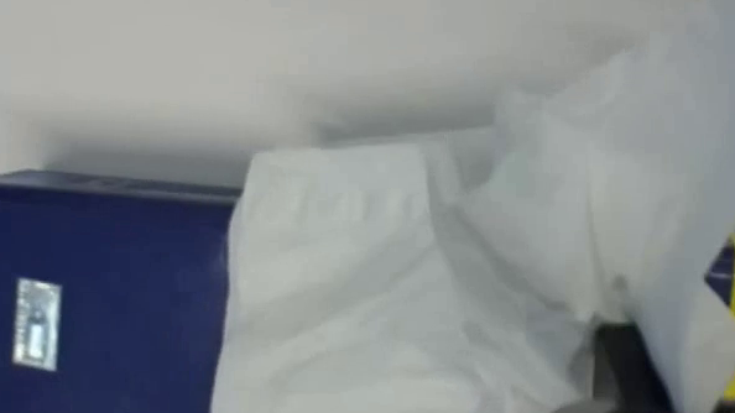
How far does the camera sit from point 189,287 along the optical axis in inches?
9.80

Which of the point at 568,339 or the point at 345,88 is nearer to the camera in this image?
the point at 568,339

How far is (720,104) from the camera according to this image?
0.517 feet

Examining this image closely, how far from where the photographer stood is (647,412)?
0.410 ft

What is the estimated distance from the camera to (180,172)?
0.969 ft

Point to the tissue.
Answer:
(368, 296)

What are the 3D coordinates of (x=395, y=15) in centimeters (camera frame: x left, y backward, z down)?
(-0.9, -27.0, -5.5)

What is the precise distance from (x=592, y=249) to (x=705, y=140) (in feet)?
0.092

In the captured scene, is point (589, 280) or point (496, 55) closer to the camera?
point (589, 280)

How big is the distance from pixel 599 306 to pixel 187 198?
12.9 centimetres

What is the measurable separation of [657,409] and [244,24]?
0.636ft

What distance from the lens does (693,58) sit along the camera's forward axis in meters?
0.163

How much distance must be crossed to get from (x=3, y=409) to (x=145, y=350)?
5.0cm

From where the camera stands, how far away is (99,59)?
11.81 inches

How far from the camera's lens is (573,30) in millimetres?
255

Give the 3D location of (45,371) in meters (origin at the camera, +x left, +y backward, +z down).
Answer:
(0.090, -0.266, 0.047)

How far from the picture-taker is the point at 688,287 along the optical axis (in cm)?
14.6

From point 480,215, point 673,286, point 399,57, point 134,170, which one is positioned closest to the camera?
point 673,286
